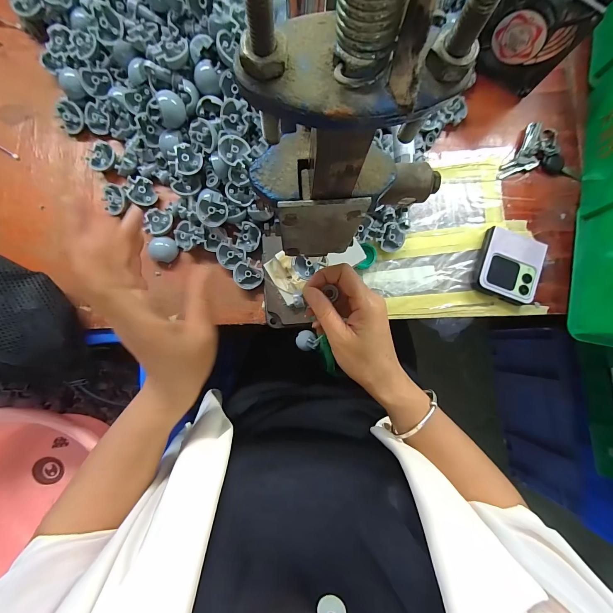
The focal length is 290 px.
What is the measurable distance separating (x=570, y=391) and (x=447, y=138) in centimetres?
82.5

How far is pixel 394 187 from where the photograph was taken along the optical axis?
20.4cm

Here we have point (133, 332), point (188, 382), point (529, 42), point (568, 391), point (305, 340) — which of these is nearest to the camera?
point (133, 332)

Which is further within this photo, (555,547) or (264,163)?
(555,547)

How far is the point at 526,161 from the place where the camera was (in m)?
0.421

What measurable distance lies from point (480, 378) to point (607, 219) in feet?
2.948

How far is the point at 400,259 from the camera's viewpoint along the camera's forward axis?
0.399 m

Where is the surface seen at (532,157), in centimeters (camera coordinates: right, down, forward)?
(32.3, -21.3, 42.1)

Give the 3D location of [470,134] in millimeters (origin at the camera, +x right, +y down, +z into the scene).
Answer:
(247, -259, 442)

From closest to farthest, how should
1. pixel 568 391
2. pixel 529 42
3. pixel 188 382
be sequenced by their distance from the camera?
pixel 188 382 < pixel 529 42 < pixel 568 391

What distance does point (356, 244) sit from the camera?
0.343m

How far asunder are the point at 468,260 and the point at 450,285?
0.042m

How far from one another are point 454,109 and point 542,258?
237 millimetres

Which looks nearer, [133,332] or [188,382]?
[133,332]

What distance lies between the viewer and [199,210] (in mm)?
356

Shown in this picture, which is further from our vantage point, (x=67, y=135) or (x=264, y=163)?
(x=67, y=135)

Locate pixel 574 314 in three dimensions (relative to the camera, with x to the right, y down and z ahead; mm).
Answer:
(352, 11, 386)

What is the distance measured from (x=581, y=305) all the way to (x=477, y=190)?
0.661 feet

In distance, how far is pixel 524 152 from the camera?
42.2 cm

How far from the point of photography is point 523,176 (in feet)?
1.389

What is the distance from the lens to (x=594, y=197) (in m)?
0.397

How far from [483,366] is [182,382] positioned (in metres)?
1.178

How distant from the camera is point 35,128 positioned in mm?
407
